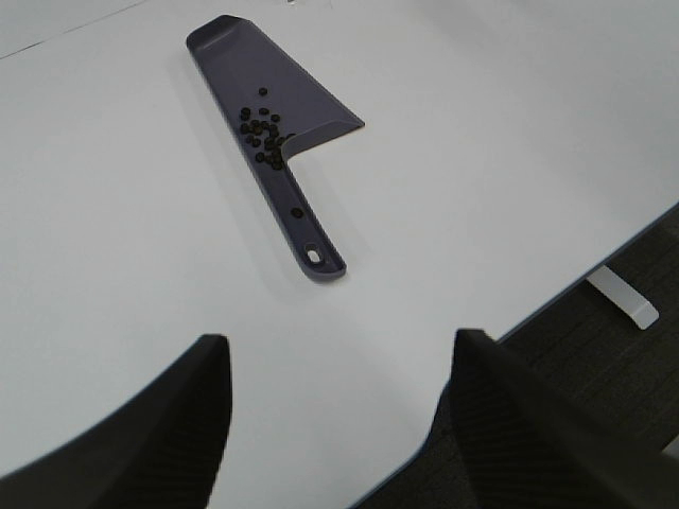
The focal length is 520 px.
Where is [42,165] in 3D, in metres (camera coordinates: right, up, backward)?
(-0.256, 0.057, -0.459)

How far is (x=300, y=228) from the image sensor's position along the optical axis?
401 millimetres

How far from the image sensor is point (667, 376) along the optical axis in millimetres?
1068

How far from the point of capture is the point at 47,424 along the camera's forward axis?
34.4 cm

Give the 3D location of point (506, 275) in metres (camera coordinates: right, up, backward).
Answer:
(0.124, -0.032, -0.384)

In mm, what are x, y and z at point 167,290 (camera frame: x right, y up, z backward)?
(-127, -44, -390)

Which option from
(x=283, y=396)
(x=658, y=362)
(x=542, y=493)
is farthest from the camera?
(x=658, y=362)

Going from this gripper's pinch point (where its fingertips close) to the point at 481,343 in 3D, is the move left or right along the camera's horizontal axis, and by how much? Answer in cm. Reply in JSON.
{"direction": "right", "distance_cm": 3.0}

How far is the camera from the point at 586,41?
0.509 m

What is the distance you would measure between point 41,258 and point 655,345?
1148 millimetres

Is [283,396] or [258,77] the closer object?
[283,396]

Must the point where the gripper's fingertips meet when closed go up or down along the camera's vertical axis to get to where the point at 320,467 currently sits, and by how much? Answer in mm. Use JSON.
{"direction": "down", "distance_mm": 112}

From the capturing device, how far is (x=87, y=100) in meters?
0.499

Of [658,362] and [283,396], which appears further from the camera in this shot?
[658,362]

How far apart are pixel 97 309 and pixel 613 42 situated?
515 mm

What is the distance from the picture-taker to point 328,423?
33.5 centimetres

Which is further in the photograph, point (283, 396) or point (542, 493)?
point (283, 396)

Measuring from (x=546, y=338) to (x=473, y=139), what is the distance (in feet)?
2.633

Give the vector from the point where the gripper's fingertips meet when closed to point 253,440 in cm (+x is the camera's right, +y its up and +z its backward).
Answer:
(-5.3, -10.0, -21.1)

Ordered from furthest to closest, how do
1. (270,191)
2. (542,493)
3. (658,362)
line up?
(658,362)
(270,191)
(542,493)

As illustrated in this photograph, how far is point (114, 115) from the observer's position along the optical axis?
1.598 ft

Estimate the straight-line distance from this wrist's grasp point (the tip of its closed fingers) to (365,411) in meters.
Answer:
0.234

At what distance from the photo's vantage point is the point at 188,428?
90mm

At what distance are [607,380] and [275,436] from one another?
0.955m

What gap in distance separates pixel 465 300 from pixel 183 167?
25.9cm

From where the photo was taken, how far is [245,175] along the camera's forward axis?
443 millimetres

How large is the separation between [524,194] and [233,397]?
26.9 centimetres
